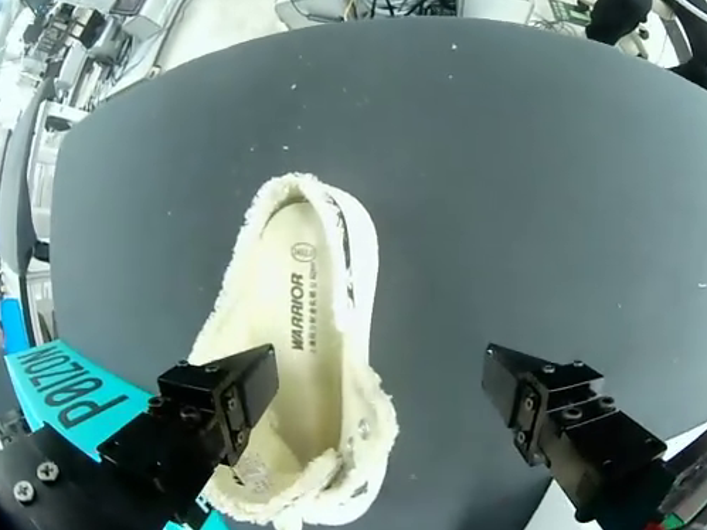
Q: From where this photo was taken, how far away is point (342,118)?
(a) 37.3cm (b) 9.7cm (c) 19.0cm (d) 5.0cm
A: c
Q: distance camera point (442,223)
(a) 18.1cm (b) 11.1cm
A: a
Q: I want to know how far point (237,152) is from the camera.
(a) 37.9cm (b) 21.2cm
A: b
Q: what depth is point (335,85) at
(a) 18.9cm (b) 9.7cm
A: a
